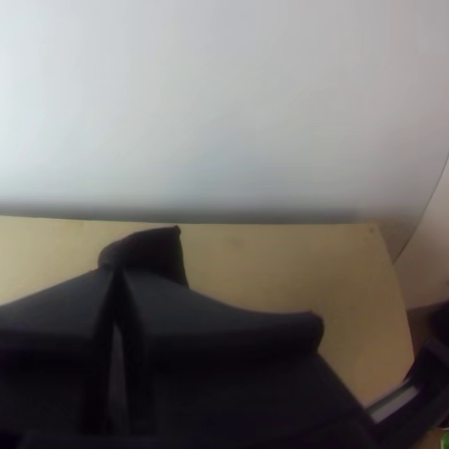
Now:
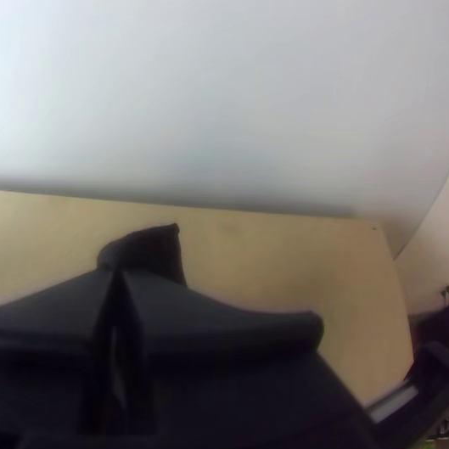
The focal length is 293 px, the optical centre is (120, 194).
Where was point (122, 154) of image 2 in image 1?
[128, 175]
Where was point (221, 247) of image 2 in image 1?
[225, 258]
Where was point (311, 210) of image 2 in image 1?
[312, 215]
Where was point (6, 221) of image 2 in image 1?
[22, 245]
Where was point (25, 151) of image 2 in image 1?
[35, 177]
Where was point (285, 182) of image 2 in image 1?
[284, 192]
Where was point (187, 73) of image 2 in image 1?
[183, 97]
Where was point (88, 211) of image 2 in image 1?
[99, 232]
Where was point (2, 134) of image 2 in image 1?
[13, 162]
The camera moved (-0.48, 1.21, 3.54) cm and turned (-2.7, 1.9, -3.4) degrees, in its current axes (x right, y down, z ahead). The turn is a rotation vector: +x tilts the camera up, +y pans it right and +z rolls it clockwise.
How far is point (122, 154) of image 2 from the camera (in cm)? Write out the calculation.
In image 1: (128, 175)
Lens distortion: small
Corrected for the turn = (128, 175) rotated by (2.7, -1.9, 3.4) degrees = (120, 161)
Parallax in y = 161 - 154 = 7 px, too small to triangulate
Depth by eye ≈ 58.8 cm
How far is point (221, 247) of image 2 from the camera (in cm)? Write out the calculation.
In image 1: (225, 258)
Lens distortion: too large to triangulate
Depth by eye ≈ 41.6 cm
